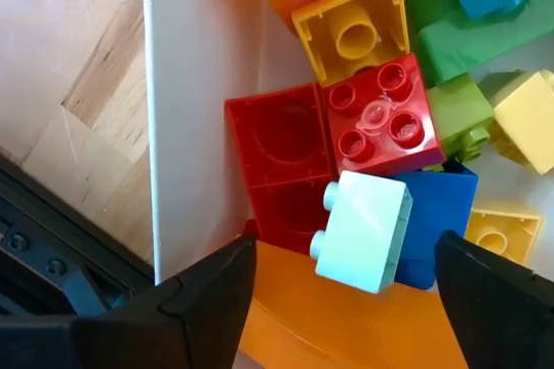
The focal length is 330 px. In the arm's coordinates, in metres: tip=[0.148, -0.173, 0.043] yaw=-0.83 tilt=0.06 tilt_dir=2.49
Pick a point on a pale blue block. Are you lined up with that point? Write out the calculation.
Pale blue block: at (363, 233)
Where the gripper would land: (343, 245)
Error right in the image ≈ 0.005 m
Error up in the image ≈ 0.012 m
Image right, in the arm's axes = (cos(yaw), sin(yaw)) = (cos(-0.83), sin(-0.83)) = (0.675, -0.738)
Image up, in the arm's axes = (-sin(yaw), cos(yaw)) = (0.738, 0.675)
Move = error right × image right + error up × image up = 0.005 × (0.675, -0.738) + 0.012 × (0.738, 0.675) = (0.012, 0.004) m
New position = tip + move = (0.148, -0.173) + (0.012, 0.004) = (0.160, -0.169) m
Length of the move = √(0.012² + 0.004²) = 0.013 m
Lined up (within 0.02 m)? 0.013 < 0.02, so yes
